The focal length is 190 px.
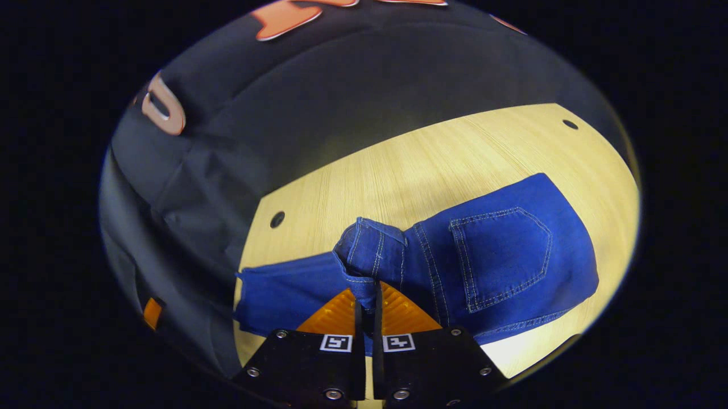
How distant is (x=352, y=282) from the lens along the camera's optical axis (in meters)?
0.124

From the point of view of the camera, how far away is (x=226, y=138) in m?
0.327

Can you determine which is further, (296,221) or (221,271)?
(221,271)

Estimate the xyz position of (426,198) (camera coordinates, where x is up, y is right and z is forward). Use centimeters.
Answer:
(2.0, 10.5, 30.0)

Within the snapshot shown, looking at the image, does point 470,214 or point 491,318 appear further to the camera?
point 470,214

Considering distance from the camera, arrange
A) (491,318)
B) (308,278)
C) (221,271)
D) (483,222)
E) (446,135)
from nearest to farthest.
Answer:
(491,318) < (483,222) < (308,278) < (446,135) < (221,271)

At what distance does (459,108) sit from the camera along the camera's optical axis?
0.350 m

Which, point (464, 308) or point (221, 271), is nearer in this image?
point (464, 308)

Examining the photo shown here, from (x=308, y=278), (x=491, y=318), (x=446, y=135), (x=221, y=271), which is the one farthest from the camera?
(x=221, y=271)

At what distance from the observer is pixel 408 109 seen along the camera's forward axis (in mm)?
354

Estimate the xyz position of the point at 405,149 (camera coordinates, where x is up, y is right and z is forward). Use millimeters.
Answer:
(157, 93, 398)

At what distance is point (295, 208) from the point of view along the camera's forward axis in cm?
45.7

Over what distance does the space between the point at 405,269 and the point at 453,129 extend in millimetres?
387

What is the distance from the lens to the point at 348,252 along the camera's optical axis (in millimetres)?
160

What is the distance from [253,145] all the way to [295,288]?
39.0 centimetres

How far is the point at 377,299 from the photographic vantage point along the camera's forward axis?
111 mm

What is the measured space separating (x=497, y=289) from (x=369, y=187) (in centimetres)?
30.9

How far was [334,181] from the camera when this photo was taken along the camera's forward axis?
444 mm

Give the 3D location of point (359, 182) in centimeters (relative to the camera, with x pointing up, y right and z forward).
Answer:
(6.8, -1.2, 39.9)

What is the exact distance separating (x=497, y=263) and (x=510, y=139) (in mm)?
333

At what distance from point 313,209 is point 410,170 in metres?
0.240

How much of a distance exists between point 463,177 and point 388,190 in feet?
0.479

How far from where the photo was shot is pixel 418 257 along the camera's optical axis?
18.4cm
